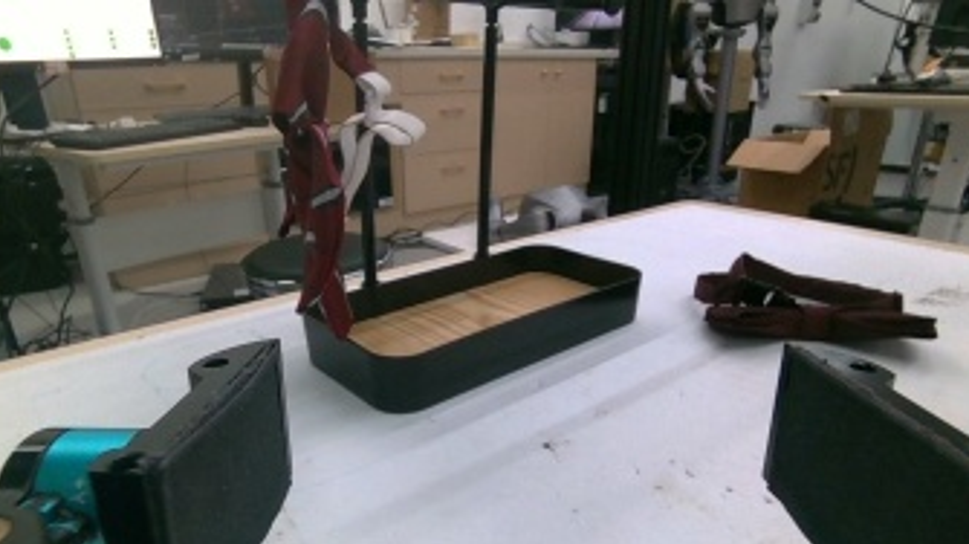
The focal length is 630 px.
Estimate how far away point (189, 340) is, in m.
0.382
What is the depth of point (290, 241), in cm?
142.5
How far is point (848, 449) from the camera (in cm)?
8.3
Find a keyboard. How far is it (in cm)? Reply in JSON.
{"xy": [105, 137], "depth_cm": 128.7}
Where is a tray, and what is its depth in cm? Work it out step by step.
Position in the image: (475, 305)
Opposite edges: (320, 368), (638, 282)
Apparent size = sqrt((638 - 320)^2 + (368 - 282)^2) = 329 px
Actual size ≈ 19.6 cm
Distance = focal length * actual size / apparent size = 630 * 19.6 / 329 = 37.5 cm
